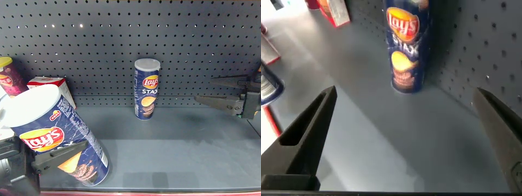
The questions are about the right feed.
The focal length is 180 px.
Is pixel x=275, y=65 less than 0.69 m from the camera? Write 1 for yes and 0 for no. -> 1
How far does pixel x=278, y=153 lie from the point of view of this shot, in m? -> It's 0.072 m away.
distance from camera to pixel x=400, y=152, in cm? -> 31.3 cm, roughly.
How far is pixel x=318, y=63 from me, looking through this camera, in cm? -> Roughly 44.0 cm.
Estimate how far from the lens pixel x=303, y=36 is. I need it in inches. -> Maybe 19.5 in.
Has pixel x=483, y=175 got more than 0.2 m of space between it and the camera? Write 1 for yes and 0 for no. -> 1
